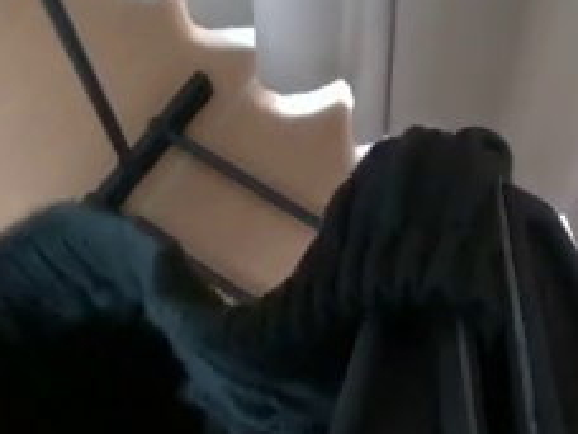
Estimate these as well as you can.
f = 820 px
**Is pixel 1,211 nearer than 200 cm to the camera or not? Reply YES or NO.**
YES

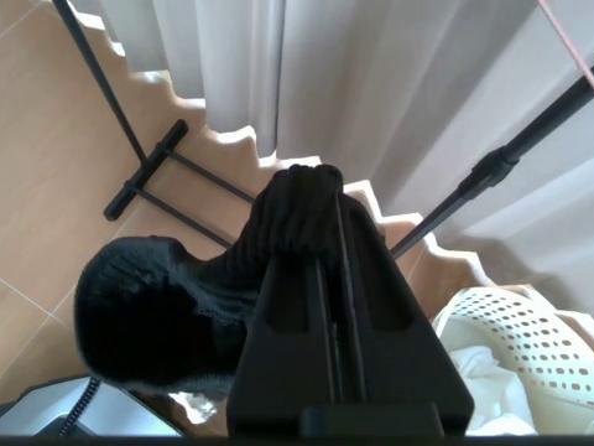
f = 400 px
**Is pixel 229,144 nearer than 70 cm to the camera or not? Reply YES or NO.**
NO

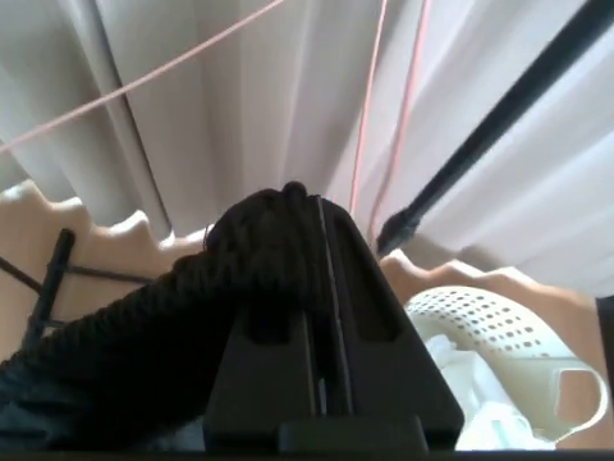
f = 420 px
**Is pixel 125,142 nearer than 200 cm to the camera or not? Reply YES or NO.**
YES

